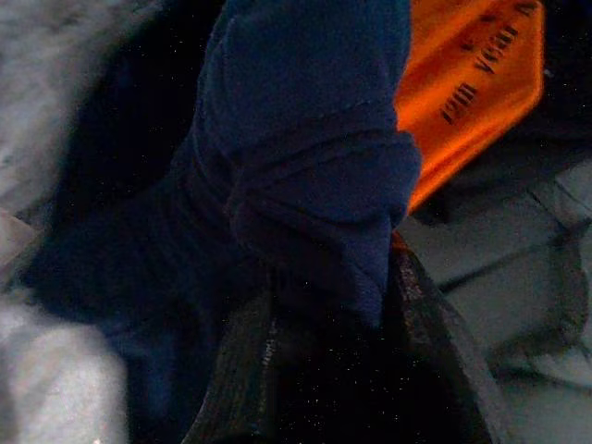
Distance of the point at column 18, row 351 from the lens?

60.9 cm

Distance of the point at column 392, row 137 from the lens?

6.9 cm

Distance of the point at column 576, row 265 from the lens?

53.3 cm

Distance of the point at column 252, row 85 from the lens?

7.4 cm

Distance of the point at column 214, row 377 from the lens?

6.3 cm

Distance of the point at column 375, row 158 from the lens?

6.8 cm

